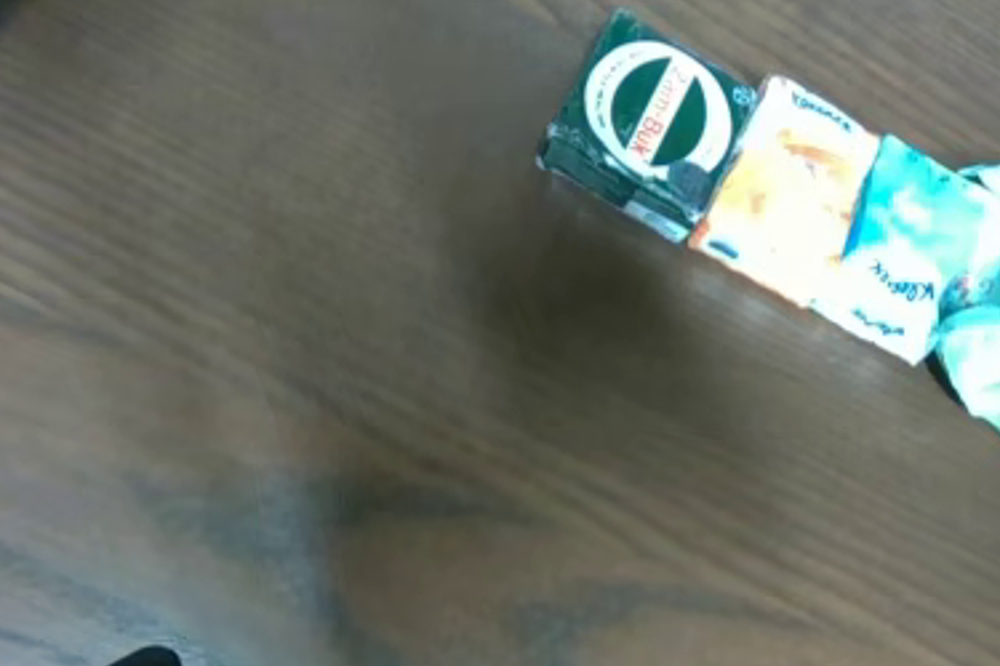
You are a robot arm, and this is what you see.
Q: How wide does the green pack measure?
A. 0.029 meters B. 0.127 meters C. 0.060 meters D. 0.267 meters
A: C
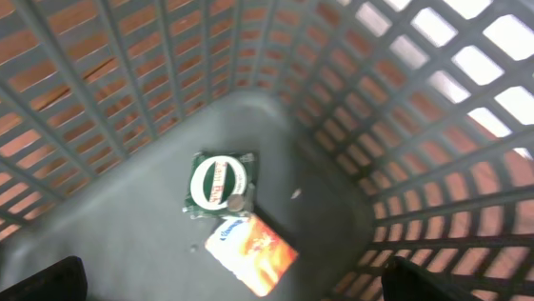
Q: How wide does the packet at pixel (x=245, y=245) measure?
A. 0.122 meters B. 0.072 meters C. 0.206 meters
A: B
